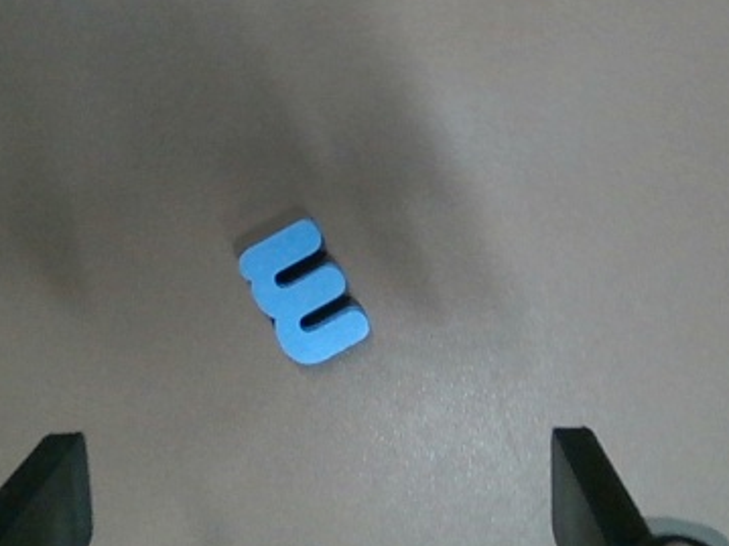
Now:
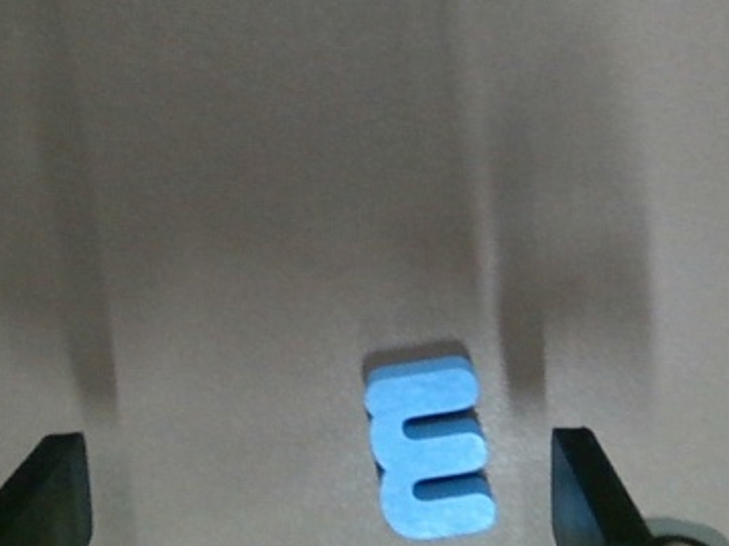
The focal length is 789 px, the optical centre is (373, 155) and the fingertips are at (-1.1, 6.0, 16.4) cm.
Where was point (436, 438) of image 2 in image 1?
[303, 280]
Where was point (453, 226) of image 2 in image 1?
[265, 123]
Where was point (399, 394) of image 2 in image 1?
[265, 258]
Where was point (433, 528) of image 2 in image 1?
[327, 350]
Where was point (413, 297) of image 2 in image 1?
[253, 185]
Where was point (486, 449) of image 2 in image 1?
[343, 275]
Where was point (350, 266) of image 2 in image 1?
[199, 178]
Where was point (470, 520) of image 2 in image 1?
[351, 334]
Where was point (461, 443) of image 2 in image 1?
[323, 277]
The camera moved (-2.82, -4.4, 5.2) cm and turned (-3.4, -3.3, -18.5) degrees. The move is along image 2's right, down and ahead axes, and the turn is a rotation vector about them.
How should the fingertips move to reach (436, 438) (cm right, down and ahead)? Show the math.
Same point in image 1: (303, 280)
Lens distortion: small
Corrected for the turn = (303, 280) rotated by (3.4, 3.3, 18.5) degrees = (320, 212)
Shift in y = 212 - 438 = -226 px
Pixels from centre = 212 - 155 = 57 px
Depth = (focal length × move down - pixels from centre × move ahead) / shift = (789 × (-4.4) - 57 × 5.2) / (-226) = (-3471.6 - 296.4) / (-226) = -3768 / (-226) = 16.7 cm
Right of the camera = (x - centre x) × depth / focal length = (436 - 373) × 16.7 / 789 = 1.3 cm
Down from the camera = (y - centre y) × depth / focal length = (438 - 155) × 16.7 / 789 = 6.0 cm
Offset = (right, down, depth) - fingertips = (1.3, 6.0, 16.7) - (-1.1, 6.0, 16.4) = (2.4, 0.0, 0.3) cm
Is that point where the fingertips would close? maybe
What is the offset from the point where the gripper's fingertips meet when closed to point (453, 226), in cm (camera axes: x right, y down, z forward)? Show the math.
Same point in image 1: (265, 123)
Lens distortion: small
Corrected for the turn = (265, 123) rotated by (3.4, 3.3, 18.5) degrees = (333, 52)
Shift in y = 52 - 226 = -174 px
Pixels from centre = 52 - 155 = -103 px
Depth = (focal length × move down - pixels from centre × move ahead) / shift = (789 × (-4.4) - (-103) × 5.2) / (-174) = (-3471.6 - (-535.6)) / (-174) = -2936 / (-174) = 16.9 cm
Right of the camera = (x - centre x) × depth / focal length = (453 - 373) × 16.9 / 789 = 1.7 cm
Down from the camera = (y - centre y) × depth / focal length = (226 - 155) × 16.9 / 789 = 1.5 cm
Offset = (right, down, depth) - fingertips = (1.7, 1.5, 16.9) - (-1.1, 6.0, 16.4) = (2.8, -4.5, 0.5) cm
Is that point where the fingertips would close? no
